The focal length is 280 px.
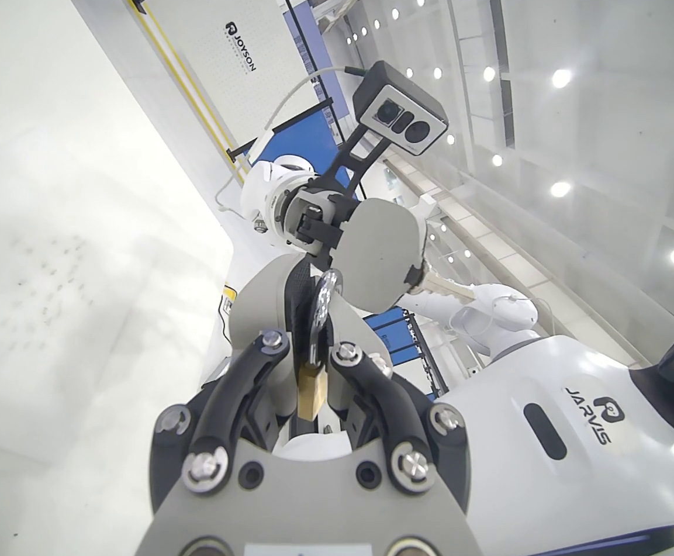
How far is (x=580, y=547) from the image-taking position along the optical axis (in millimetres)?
308

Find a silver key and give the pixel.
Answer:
[445,288]

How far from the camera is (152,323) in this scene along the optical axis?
354 mm

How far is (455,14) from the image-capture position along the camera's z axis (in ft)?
18.859

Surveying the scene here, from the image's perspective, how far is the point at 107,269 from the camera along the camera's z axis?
31.2 centimetres

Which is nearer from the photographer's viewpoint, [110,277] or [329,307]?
[329,307]

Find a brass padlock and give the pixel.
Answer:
(312,390)

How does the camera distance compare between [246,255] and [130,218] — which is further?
[246,255]

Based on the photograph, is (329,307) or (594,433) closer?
(329,307)

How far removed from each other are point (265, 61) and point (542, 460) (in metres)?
3.093

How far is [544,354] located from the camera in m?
0.424

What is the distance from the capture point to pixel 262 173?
324 mm

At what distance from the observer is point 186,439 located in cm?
6.9

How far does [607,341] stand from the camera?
538.2cm

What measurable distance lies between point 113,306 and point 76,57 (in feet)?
1.303

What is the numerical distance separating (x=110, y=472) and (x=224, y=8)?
121.56 inches

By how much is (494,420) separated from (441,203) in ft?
28.041

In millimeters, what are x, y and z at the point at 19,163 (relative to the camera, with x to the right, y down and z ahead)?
(-322, -117, 242)

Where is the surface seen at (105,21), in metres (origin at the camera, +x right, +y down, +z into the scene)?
(-1.436, -1.607, 1.507)
